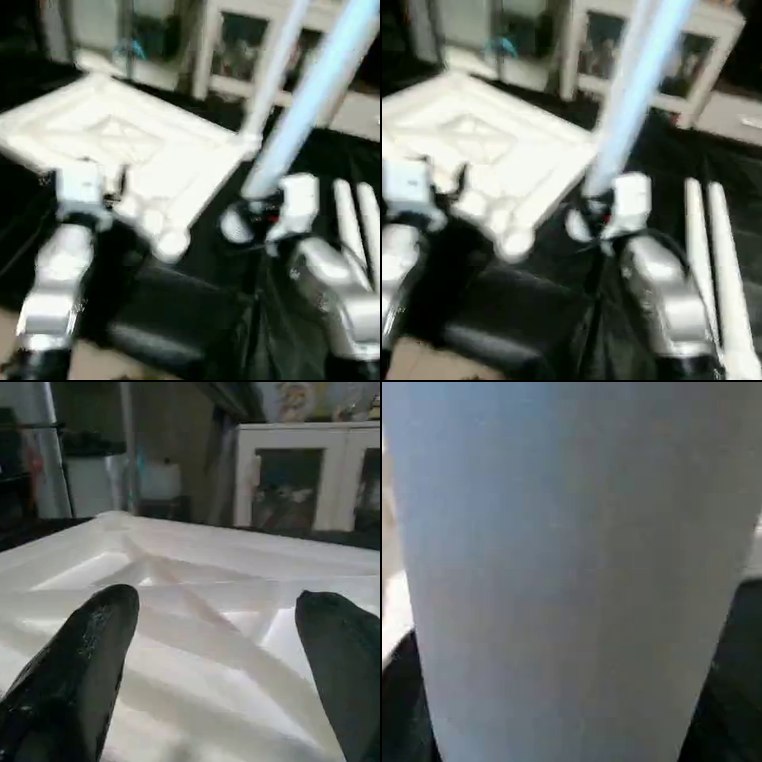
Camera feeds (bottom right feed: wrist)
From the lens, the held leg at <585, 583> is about 0.05 m away.
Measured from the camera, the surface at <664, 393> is 0.04 m away.
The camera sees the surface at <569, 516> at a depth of 0.04 m.
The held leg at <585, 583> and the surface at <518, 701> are 0.02 m apart.
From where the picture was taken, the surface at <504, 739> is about 0.06 m away.
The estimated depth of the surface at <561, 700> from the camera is 0.05 m.
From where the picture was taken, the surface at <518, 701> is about 0.05 m away.
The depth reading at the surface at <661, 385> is 0.04 m.
